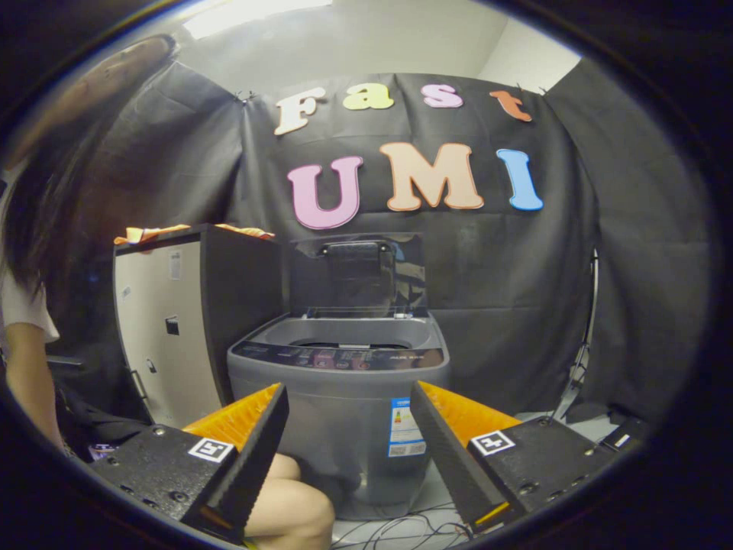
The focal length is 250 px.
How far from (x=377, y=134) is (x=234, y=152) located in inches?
26.03

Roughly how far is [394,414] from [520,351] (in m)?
0.718

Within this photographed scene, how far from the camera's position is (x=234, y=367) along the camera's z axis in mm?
374

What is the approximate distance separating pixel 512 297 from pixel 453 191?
0.478 meters

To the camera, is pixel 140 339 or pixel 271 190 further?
pixel 271 190

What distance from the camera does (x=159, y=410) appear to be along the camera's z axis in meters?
0.398

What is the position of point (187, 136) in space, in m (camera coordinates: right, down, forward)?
(-0.743, -0.698, 0.696)

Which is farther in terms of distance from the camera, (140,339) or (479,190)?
(479,190)

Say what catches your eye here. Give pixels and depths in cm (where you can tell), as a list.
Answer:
- tall cabinet [169,329]: 37.5 cm
- knee [291,508]
- clothes [150,233]: 36.2 cm
- washing machine [337,405]: 33.8 cm
- person [29,305]

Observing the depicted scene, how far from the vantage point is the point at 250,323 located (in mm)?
506

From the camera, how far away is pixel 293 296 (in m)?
0.673

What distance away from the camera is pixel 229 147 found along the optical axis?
90.0 cm

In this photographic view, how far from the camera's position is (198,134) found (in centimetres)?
74.6

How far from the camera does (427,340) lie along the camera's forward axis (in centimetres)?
46.9

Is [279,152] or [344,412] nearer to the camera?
[344,412]

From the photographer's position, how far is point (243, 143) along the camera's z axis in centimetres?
94.5

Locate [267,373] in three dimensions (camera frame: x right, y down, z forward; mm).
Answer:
(-159, 183, 355)

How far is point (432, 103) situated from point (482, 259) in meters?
0.793
